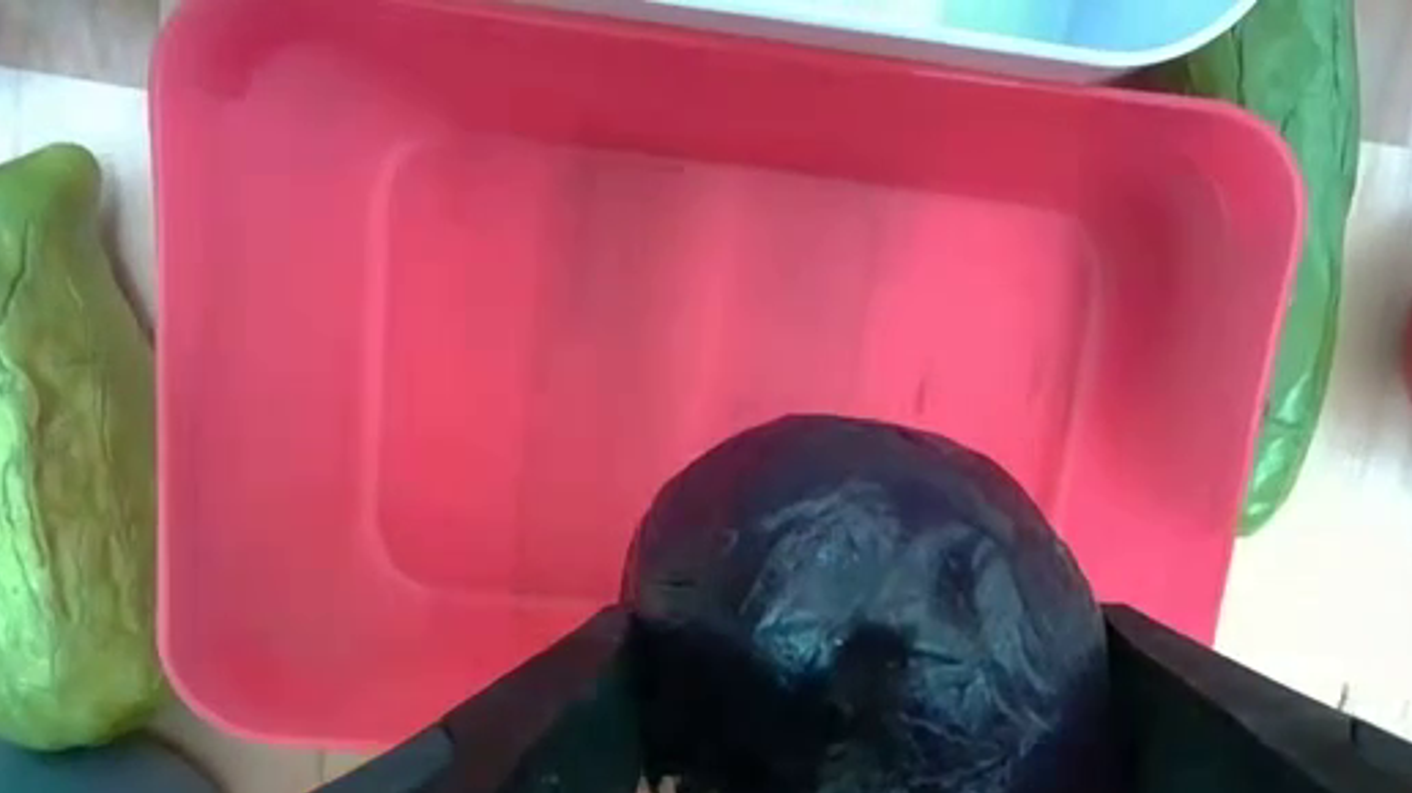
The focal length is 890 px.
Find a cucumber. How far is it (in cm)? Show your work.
Pixel: (25, 488)
Opposite edges: (13, 161), (34, 749)
Span in the image = √((34 - 13)² + (749 - 161)²) = 588 px
True span ≈ 12.2 cm
Distance from the camera = focal length · true span / span in the image = 890 · 12.2 / 588 = 18.5 cm
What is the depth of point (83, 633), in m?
0.182
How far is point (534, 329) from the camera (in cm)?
20.9
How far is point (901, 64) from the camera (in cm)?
13.6
